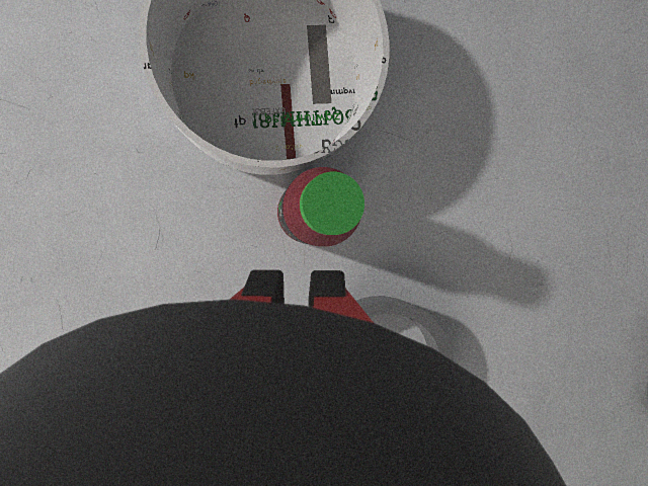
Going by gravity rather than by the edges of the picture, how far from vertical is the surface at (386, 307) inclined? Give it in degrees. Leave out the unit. 90
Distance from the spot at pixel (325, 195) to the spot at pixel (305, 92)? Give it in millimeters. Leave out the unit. 126
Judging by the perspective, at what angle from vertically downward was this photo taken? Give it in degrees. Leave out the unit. 9
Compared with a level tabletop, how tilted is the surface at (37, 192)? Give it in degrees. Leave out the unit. 0
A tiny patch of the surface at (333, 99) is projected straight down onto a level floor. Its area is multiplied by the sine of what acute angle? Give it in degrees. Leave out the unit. 90
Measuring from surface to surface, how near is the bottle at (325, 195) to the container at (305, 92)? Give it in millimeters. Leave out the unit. 5
